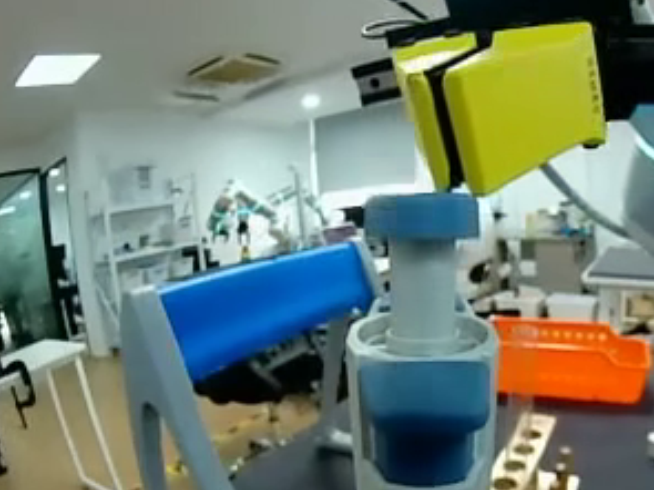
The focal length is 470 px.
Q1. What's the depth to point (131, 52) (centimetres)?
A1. I'd estimate 340.7 centimetres.

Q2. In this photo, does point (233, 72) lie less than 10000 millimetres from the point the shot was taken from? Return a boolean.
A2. true

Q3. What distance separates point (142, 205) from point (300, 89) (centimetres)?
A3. I get 205.2 centimetres.

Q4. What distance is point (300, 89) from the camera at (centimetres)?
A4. The depth is 506.7 centimetres.

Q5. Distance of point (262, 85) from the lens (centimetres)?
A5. The depth is 498.8 centimetres.

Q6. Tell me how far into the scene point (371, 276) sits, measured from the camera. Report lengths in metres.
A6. It's about 0.521 metres away.

